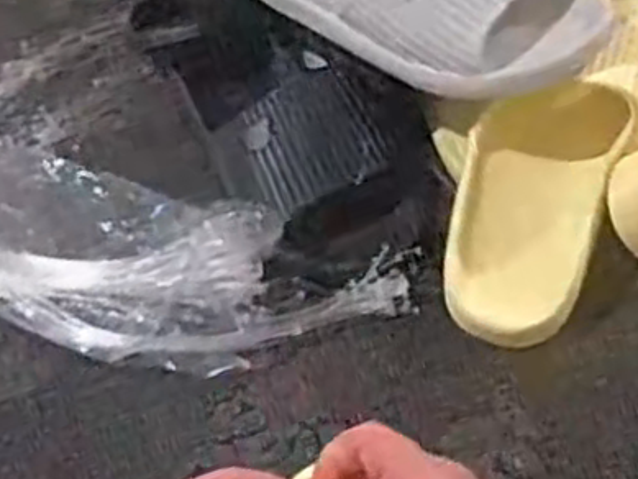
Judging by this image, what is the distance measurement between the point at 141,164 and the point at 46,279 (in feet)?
0.39

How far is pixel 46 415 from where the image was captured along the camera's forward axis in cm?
64.1

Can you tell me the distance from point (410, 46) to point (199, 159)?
0.19 metres

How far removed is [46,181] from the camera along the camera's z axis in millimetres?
758

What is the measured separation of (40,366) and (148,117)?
220mm

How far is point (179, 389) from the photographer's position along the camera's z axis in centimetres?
63.9

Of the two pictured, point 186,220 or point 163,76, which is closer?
point 186,220

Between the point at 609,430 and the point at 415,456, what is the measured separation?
0.16 meters

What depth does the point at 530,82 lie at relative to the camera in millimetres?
629

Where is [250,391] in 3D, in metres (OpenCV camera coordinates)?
(-0.040, 0.089, 0.635)

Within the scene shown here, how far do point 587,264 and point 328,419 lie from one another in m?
0.18

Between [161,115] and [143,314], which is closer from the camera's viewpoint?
[143,314]

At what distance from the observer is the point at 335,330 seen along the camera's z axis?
0.66m

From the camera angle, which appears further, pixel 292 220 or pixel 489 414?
pixel 292 220

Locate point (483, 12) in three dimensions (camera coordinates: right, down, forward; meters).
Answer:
(0.095, -0.132, 0.623)

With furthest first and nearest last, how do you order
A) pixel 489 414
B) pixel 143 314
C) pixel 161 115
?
pixel 161 115 → pixel 143 314 → pixel 489 414

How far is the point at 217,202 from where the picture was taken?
0.72 metres

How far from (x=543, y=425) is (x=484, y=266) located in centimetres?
10.1

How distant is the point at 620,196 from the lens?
632 millimetres

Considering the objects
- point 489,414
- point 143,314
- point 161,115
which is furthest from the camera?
point 161,115

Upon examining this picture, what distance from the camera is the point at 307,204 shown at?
688 mm

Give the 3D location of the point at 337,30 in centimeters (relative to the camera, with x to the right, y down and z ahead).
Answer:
(1.2, -13.1, 67.8)

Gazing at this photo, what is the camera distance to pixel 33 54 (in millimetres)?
854
